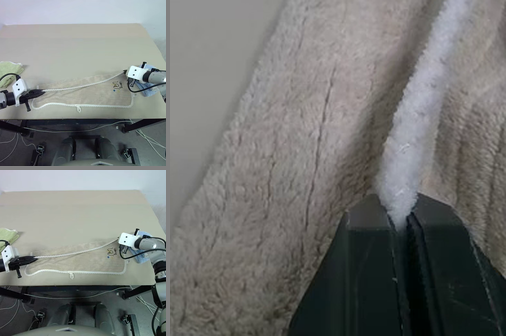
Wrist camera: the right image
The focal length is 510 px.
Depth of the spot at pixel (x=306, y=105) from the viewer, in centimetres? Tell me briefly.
13.1 centimetres from the camera.
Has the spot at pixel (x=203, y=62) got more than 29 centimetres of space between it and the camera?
no
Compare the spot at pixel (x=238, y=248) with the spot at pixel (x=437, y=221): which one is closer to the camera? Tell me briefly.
Going with the spot at pixel (x=437, y=221).
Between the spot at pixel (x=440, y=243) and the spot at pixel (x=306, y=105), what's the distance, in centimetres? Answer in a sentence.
That's roughly 6.8 centimetres.
